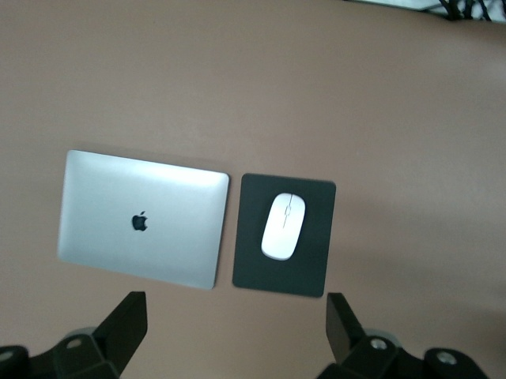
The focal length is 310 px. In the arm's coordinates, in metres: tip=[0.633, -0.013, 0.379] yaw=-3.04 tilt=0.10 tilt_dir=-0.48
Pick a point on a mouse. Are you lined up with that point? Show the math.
Mouse: at (285, 219)
Going straight down, the gripper lands at: (268, 222)
Error right in the image ≈ 0.029 m
Error up in the image ≈ 0.006 m
Image right, in the arm's axes = (cos(yaw), sin(yaw)) = (cos(-3.04), sin(-3.04)) = (-0.995, -0.101)
Image up, in the arm's axes = (-sin(yaw), cos(yaw)) = (0.101, -0.995)
Move = error right × image right + error up × image up = 0.029 × (-0.995, -0.101) + 0.006 × (0.101, -0.995) = (-0.028, -0.009) m
New position = tip + move = (0.633, -0.013) + (-0.028, -0.009) = (0.605, -0.022) m
Length of the move = √((-0.028)² + (-0.009)²) = 0.029 m
Lined up (within 0.02 m)? 0.029 ≥ 0.02, so no
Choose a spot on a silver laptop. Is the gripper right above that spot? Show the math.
Silver laptop: at (139, 217)
Going straight down, the gripper lands at: (268, 222)
Error right in the image ≈ -0.235 m
Error up in the image ≈ 0.009 m
Image right, in the arm's axes = (cos(yaw), sin(yaw)) = (cos(-3.04), sin(-3.04)) = (-0.995, -0.101)
Image up, in the arm's axes = (-sin(yaw), cos(yaw)) = (0.101, -0.995)
Move = error right × image right + error up × image up = -0.235 × (-0.995, -0.101) + 0.009 × (0.101, -0.995) = (0.235, 0.015) m
New position = tip + move = (0.633, -0.013) + (0.235, 0.015) = (0.868, 0.002) m
Length of the move = √(0.235² + 0.015²) = 0.235 m
Lined up (within 0.02 m)? 0.235 ≥ 0.02, so no
